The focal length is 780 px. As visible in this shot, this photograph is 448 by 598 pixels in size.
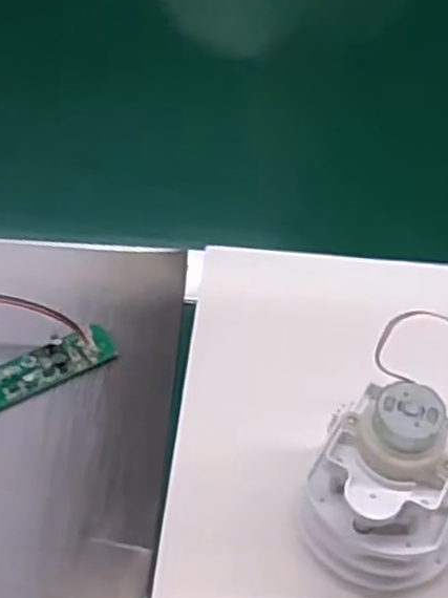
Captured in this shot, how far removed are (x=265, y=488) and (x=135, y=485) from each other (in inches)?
2.27

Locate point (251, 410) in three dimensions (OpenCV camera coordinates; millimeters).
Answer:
(13, 54, 371)

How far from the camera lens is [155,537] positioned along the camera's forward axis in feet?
1.057

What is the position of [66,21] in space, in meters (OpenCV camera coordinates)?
(-0.273, -0.480, 1.374)

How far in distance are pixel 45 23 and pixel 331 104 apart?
1.694ft

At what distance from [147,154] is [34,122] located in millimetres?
226

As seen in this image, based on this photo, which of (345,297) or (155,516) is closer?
(155,516)

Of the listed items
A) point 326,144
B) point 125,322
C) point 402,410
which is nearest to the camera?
point 402,410

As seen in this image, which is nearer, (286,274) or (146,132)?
(286,274)

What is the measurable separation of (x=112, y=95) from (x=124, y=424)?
120.1 centimetres

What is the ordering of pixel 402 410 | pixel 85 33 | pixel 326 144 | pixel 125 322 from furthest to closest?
pixel 85 33 > pixel 326 144 > pixel 125 322 > pixel 402 410

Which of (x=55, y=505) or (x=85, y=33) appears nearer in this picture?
(x=55, y=505)

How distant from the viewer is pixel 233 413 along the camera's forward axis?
0.369 metres

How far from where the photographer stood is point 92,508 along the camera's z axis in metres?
0.331

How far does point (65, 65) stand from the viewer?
1410mm

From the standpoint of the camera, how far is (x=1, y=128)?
4.603ft

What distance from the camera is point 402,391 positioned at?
0.276m

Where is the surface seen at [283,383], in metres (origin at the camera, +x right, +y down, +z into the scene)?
(0.030, 0.042, 0.382)

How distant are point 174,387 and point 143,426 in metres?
0.027

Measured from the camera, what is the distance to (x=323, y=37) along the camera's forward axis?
1225 millimetres

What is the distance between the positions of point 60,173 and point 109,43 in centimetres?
25.2

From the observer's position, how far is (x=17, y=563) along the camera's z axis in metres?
0.311

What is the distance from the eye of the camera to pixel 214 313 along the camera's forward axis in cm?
41.1
